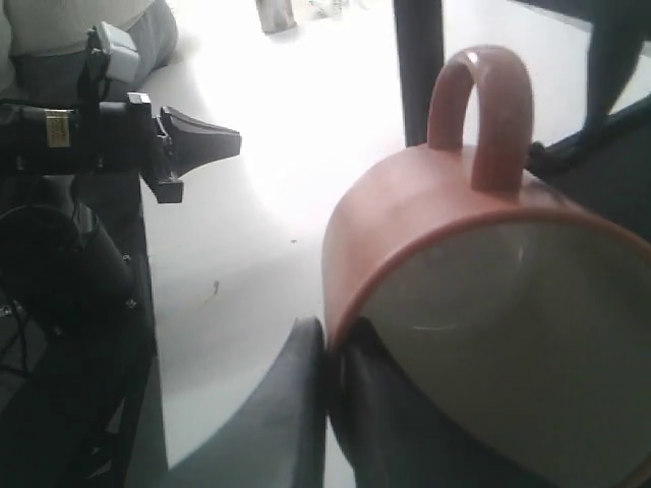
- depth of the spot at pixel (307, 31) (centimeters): 106
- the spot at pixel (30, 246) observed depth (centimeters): 42
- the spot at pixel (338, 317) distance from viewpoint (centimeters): 10
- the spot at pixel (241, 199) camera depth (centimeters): 65
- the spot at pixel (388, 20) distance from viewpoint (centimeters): 103
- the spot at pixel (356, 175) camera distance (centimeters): 65
